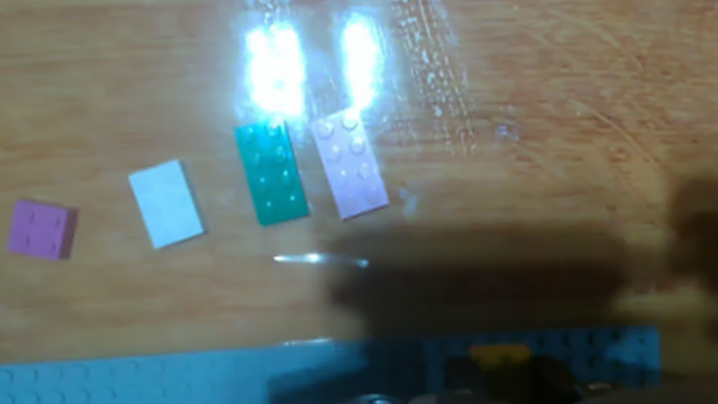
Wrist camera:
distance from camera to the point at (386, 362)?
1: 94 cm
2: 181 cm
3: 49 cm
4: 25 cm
4
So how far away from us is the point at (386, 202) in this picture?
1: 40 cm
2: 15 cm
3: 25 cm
3
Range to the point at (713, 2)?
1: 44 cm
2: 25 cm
2
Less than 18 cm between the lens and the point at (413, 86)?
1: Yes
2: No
2
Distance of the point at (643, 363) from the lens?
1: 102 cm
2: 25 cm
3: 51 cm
2
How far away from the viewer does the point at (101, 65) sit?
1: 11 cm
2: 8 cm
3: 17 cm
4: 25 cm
4
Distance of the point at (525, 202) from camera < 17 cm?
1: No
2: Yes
1
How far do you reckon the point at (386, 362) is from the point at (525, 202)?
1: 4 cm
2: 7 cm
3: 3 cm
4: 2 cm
2
